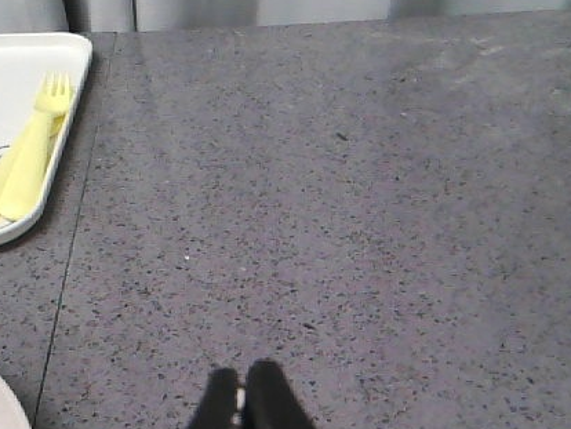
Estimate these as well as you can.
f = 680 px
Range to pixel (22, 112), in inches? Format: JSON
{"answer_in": 19}
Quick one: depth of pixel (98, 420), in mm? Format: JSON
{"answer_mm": 287}
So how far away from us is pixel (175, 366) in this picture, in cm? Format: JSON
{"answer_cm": 31}
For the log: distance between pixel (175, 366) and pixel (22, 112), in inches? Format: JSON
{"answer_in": 10}
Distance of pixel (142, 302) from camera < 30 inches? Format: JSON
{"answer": true}
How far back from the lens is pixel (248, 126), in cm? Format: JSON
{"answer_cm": 48}
